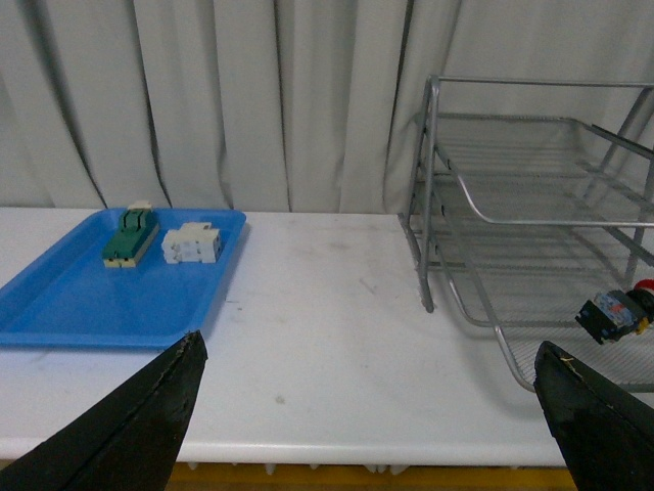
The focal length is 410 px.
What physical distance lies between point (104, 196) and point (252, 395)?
0.513 meters

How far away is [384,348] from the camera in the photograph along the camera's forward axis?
1.514 feet

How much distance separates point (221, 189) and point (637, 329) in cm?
60.4

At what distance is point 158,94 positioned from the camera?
0.618 m

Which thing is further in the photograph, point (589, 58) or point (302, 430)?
point (589, 58)

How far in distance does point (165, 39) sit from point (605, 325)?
63.1 cm

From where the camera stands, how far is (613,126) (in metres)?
0.627

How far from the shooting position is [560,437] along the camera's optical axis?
0.088 m

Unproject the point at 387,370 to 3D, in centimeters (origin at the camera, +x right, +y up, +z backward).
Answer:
(6.5, -12.6, -43.2)

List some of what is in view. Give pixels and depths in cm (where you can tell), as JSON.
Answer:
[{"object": "green terminal block", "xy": [129, 235], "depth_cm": 60.4}, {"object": "button", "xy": [613, 309], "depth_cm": 32.5}, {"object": "blue tray", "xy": [61, 307], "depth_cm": 51.6}, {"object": "white component", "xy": [191, 243], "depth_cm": 57.8}, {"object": "rack", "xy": [531, 221]}]

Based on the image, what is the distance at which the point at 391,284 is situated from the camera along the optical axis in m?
0.564

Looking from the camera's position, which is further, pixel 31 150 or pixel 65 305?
pixel 31 150

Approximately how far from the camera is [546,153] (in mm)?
666

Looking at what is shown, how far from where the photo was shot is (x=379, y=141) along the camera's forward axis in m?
0.646

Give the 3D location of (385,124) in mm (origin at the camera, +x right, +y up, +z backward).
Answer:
(92, 197, -631)

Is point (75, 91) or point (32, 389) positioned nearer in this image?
point (32, 389)

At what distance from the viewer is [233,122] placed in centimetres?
63.5

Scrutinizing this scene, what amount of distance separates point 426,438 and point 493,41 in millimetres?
539
